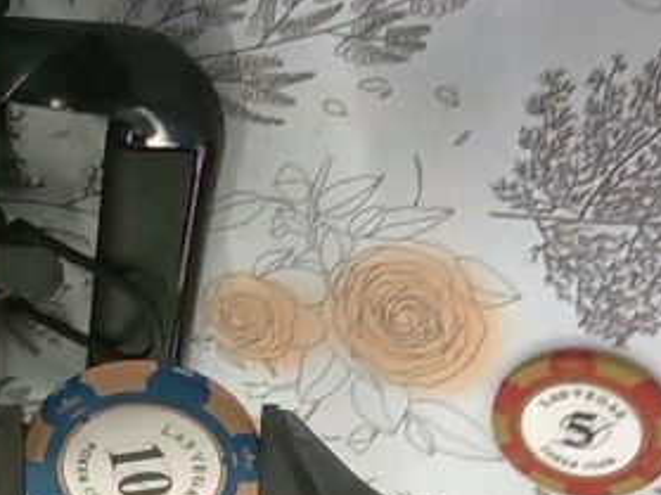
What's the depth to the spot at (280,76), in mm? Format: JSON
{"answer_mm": 215}
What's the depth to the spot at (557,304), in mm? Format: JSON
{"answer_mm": 218}
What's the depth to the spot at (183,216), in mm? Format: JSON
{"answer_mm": 219}
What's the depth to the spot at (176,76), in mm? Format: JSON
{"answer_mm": 205}
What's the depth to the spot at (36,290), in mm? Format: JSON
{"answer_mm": 234}
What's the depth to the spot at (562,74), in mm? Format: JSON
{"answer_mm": 197}
